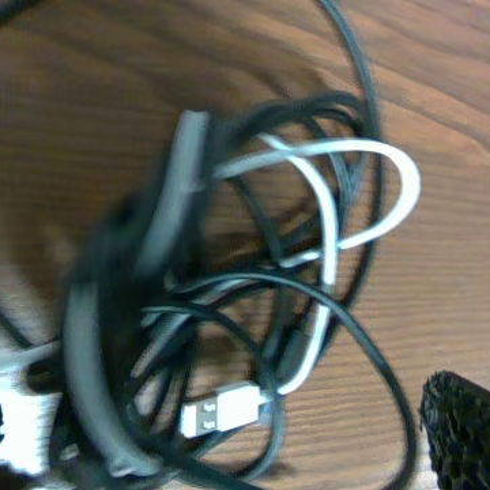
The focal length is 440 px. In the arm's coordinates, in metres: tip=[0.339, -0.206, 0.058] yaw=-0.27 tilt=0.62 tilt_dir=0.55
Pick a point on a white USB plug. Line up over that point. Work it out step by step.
White USB plug: pixel (219, 411)
Spot straight below the gripper: (123, 337)
Gap right in the picture ~ 0.033 m
Gap up in the picture ~ -0.028 m
Picture right, in the arm's axes = (cos(yaw), sin(yaw)) = (cos(-0.27), sin(-0.27)) = (0.964, -0.267)
Picture up, in the arm's axes = (-sin(yaw), cos(yaw)) = (0.267, 0.964)
Move = gap right * picture right + gap up * picture up = 0.033 * (0.964, -0.267) + (-0.028) * (0.267, 0.964) = (0.024, -0.036) m
New position = tip + move = (0.339, -0.206) + (0.024, -0.036) = (0.363, -0.242) m
Length of the move = sqrt(0.024**2 + (-0.036)**2) = 0.043 m
Lined up before moving (within 0.02 m)? 0.043 >= 0.02, so no
